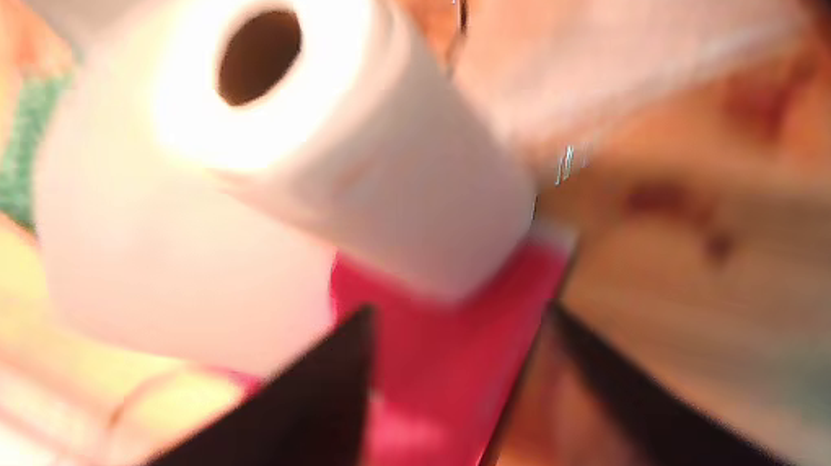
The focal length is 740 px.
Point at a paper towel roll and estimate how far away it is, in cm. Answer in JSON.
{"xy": [300, 87], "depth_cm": 25.2}
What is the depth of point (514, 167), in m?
0.391
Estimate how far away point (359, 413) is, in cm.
11.7
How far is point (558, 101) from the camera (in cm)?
45.8
